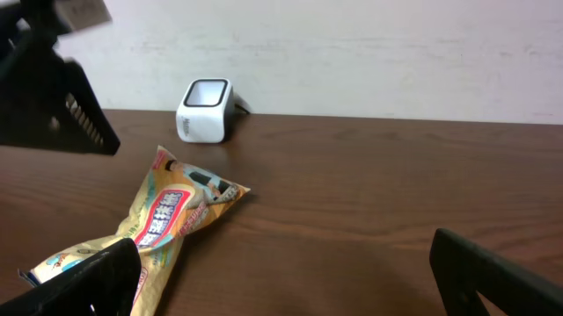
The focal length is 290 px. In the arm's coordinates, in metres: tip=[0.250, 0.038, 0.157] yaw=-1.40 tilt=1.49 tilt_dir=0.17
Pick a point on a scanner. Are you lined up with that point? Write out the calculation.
Scanner: pixel (207, 111)
Spot straight below the gripper: below the picture
Offset right in the picture: about -0.129 m
Offset up in the picture: about 0.396 m
Picture right, in the arm's axes = (cos(yaw), sin(yaw)) = (cos(-1.40), sin(-1.40)) = (0.170, -0.985)
Picture up, in the arm's axes = (-sin(yaw), cos(yaw)) = (0.985, 0.170)
Move = offset right * picture right + offset up * picture up = -0.129 * (0.170, -0.985) + 0.396 * (0.985, 0.170) = (0.368, 0.194) m
New position = tip + move = (0.250, 0.038) + (0.368, 0.194) = (0.618, 0.232) m
Length of the move = sqrt(0.368^2 + 0.194^2) = 0.416 m
Lined up (within 0.02 m)? 0.416 >= 0.02, so no
